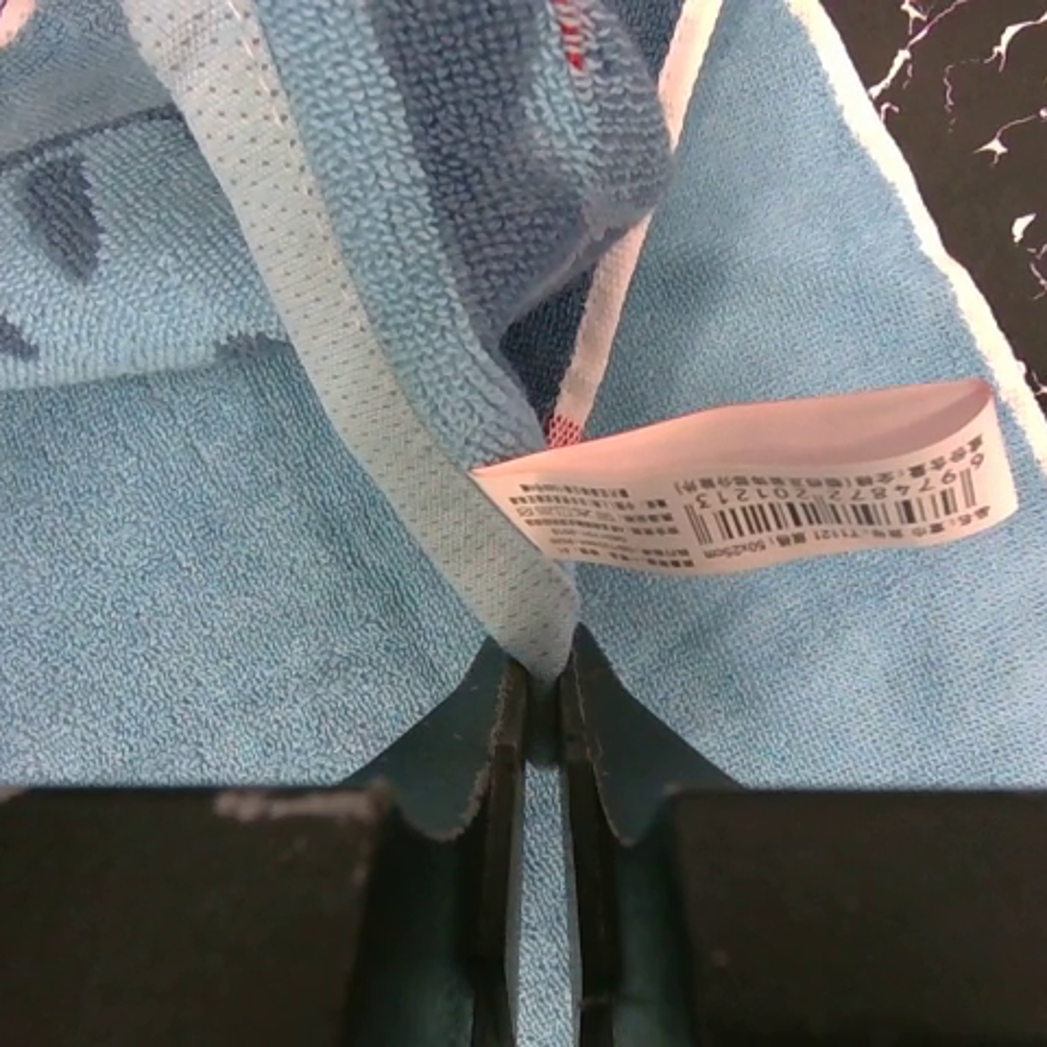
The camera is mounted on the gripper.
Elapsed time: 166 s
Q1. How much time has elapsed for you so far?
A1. 166 seconds have elapsed.

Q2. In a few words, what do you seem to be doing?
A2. Handling or folding towels

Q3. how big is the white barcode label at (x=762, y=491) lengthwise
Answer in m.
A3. 0.058 metres

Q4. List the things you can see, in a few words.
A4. Blue towels, barcode tag, gripper jaws, dark marbled surface

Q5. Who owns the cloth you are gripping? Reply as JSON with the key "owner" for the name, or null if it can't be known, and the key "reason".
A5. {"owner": null, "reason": "I can't tell from the photo who owns it."}

